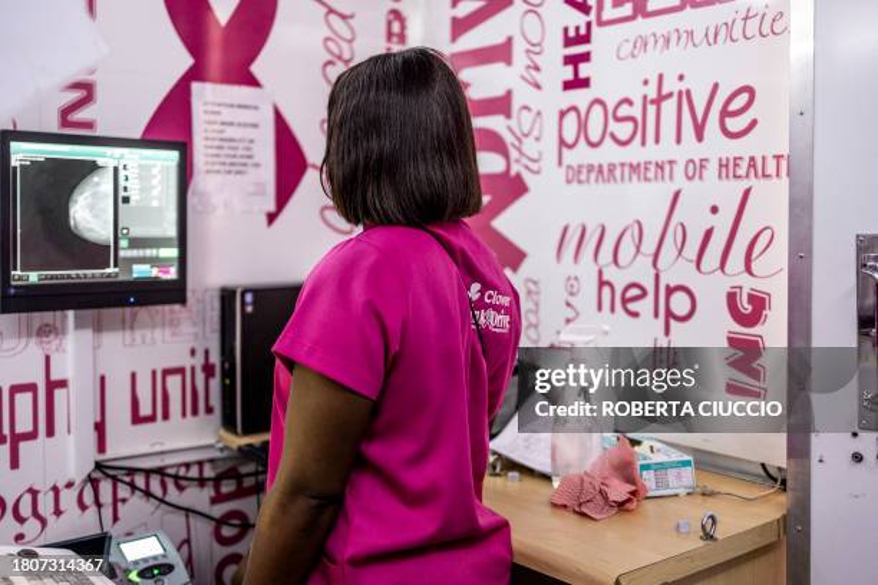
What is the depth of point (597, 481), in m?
2.018
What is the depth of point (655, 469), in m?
2.105
